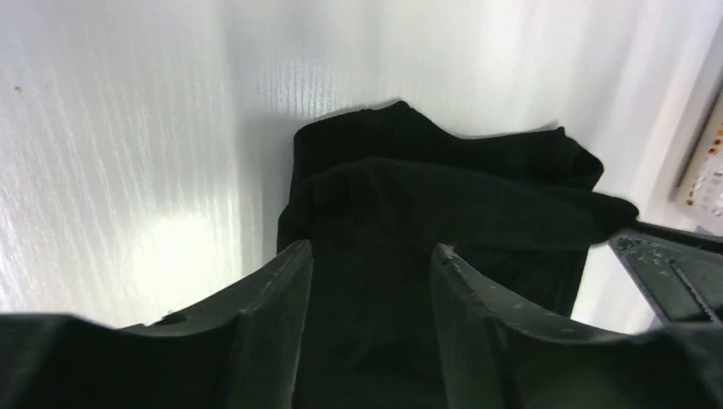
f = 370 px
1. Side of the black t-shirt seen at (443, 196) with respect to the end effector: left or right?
right
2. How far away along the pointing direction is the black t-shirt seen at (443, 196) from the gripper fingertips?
6.7 centimetres
